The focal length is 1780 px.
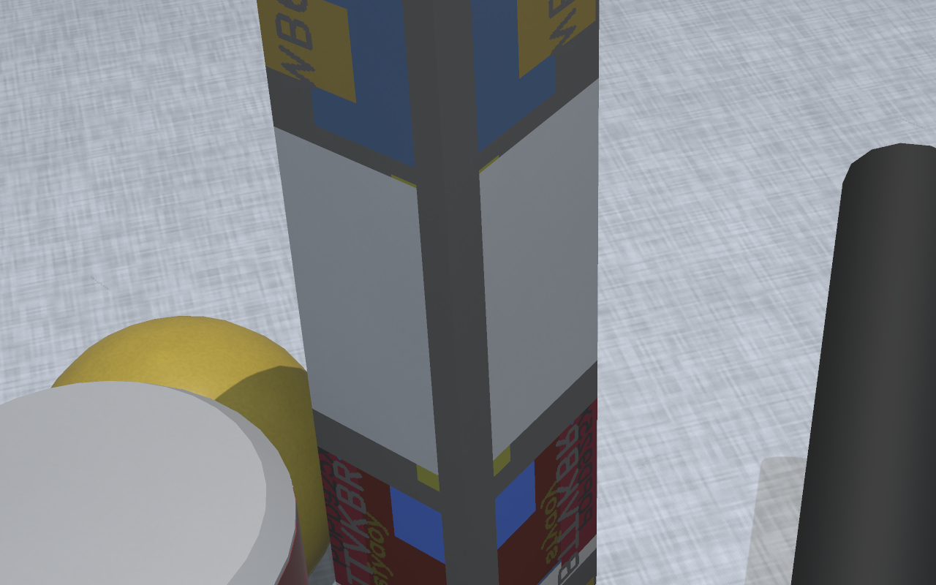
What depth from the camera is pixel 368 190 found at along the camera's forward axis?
307 mm

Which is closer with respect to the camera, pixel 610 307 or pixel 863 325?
pixel 863 325

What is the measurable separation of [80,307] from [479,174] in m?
0.225

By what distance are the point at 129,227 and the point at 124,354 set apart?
15.5 cm

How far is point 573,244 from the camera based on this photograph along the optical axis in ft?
1.108

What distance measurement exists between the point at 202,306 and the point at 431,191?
0.689ft

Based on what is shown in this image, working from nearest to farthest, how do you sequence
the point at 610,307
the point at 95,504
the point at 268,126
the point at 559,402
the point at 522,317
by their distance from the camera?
the point at 95,504 → the point at 522,317 → the point at 559,402 → the point at 610,307 → the point at 268,126

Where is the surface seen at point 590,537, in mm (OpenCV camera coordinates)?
(27, 55, 397)

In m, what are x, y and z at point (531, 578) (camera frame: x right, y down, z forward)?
(0.014, 0.061, 0.379)

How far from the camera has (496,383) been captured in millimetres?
333

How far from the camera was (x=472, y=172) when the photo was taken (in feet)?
0.979

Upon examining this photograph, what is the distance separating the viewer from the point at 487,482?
34.6 cm

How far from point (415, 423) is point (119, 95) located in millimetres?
277

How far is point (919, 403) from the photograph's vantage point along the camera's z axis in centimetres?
25.8

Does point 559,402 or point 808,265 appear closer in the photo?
point 559,402

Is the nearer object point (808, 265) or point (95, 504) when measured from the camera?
point (95, 504)

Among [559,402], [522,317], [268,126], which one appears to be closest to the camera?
[522,317]

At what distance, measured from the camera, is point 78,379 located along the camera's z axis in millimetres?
374

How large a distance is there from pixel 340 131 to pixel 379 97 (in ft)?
0.047

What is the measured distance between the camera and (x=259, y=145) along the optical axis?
1.813 feet

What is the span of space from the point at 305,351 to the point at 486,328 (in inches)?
1.72

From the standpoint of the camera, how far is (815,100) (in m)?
0.558

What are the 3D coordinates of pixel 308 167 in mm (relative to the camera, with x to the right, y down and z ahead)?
(-28, -22, 314)
